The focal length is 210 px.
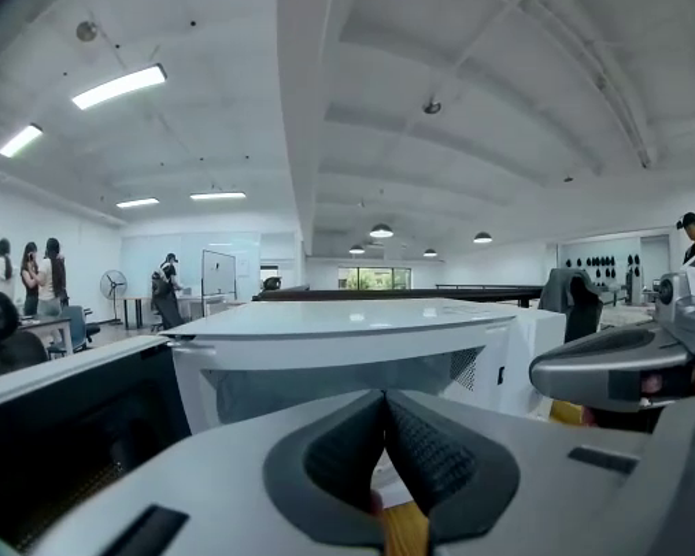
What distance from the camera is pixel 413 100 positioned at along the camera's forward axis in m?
2.52

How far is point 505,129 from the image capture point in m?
2.60

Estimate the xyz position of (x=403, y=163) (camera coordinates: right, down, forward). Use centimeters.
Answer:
(113.4, -248.4, 405.0)

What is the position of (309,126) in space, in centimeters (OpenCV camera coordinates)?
(-33.2, -117.8, 144.7)

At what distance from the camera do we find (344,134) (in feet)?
11.18

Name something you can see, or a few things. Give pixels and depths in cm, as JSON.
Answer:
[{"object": "microwave", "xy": [357, 340], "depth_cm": 17.3}]

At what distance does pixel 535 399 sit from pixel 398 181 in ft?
17.22

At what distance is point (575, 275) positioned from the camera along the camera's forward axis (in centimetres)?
95.6

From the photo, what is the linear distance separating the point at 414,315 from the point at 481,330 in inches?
3.18

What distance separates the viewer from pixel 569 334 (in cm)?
90.0

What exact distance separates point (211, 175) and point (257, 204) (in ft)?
4.46

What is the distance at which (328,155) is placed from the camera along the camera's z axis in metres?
3.95

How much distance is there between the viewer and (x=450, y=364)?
0.26m

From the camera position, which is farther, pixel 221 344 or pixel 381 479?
pixel 381 479

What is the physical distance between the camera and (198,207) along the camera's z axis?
4752 millimetres

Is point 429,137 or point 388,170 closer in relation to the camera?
point 429,137

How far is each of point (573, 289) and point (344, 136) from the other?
4.01 metres

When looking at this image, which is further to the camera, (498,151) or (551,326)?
(498,151)
